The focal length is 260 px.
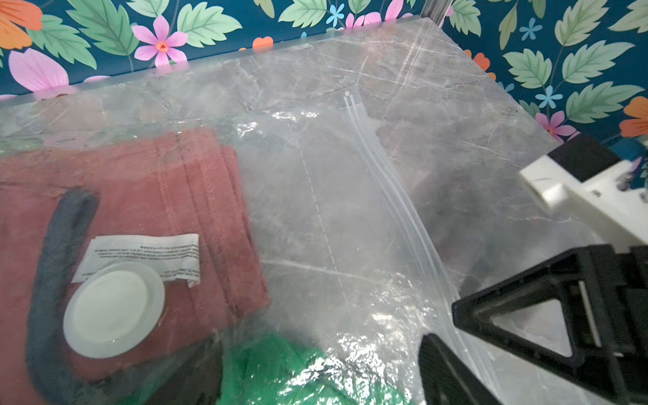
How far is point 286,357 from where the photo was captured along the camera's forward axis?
193 mm

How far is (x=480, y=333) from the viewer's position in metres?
0.16

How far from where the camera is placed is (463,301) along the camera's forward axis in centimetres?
17.5

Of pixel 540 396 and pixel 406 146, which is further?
pixel 406 146

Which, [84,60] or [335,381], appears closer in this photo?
[335,381]

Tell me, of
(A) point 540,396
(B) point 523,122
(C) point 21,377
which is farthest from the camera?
(B) point 523,122

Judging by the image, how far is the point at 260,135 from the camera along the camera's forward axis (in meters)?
0.29

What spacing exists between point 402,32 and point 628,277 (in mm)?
436

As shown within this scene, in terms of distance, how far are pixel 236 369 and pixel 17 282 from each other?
6.70 inches

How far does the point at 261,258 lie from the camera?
0.749 ft

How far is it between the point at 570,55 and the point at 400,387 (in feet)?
1.52

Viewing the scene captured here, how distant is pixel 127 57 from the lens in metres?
0.30

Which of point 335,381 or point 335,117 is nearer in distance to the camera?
point 335,381

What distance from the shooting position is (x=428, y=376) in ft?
0.29

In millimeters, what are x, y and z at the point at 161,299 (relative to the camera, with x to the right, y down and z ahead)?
(-118, 65, 193)

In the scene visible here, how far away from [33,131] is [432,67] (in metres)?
0.49

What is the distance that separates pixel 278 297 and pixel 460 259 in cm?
17.8

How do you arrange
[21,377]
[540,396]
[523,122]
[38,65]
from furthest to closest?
[523,122] > [38,65] > [540,396] > [21,377]

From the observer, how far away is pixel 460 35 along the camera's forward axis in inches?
18.57

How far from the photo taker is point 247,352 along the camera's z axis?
0.19 meters

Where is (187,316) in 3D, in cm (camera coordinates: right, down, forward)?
(-10.2, 8.0, 20.0)

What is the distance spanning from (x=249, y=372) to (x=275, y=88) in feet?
0.93

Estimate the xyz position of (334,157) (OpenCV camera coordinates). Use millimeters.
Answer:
(11, -46, 290)
